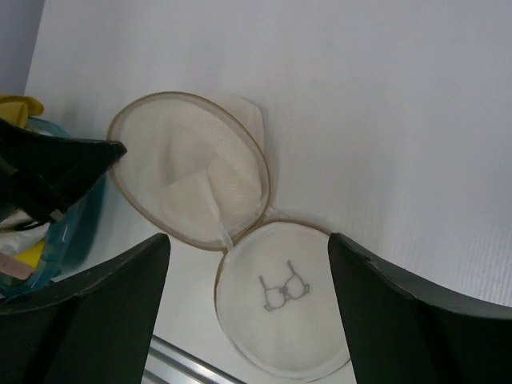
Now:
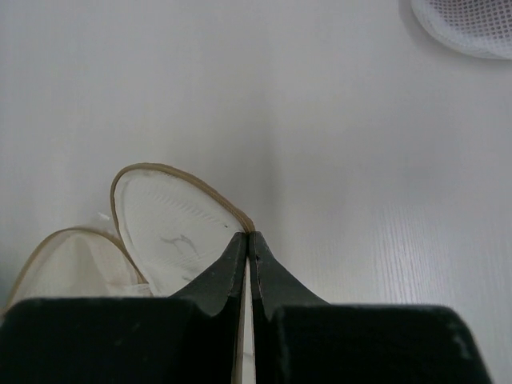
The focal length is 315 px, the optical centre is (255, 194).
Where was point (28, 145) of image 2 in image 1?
[161, 19]
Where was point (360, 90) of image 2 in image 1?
out of view
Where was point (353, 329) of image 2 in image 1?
on the gripper
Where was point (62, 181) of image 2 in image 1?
[184, 55]
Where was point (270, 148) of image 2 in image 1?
[426, 29]
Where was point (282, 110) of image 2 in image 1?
out of view
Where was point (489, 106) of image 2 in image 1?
out of view
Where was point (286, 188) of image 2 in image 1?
[434, 78]
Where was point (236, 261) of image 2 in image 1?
on the gripper
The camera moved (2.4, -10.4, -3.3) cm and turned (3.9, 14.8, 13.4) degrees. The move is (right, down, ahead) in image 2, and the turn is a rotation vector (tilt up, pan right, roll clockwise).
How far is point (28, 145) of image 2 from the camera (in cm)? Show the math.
Same point in image 1: (161, 19)
Lens distortion: small
With the camera's turn undone = (161, 19) rotated by (-3.9, -14.8, -13.4) degrees = (27, 63)
Parallax in y = 63 - 145 = -82 px
Pixels from centre = 63 - 194 = -131 px
Depth = (focal length * move down - pixels from centre * move ahead) / parallax = (315 * (-10.4) - (-131) * (-3.3)) / (-82) = (-3276 - 432.3) / (-82) = -3708.3 / (-82) = 45.2 cm
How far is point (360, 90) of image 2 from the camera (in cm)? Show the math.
Same point in image 1: out of view, so can't triangulate
Depth by eye ≈ 34.0 cm
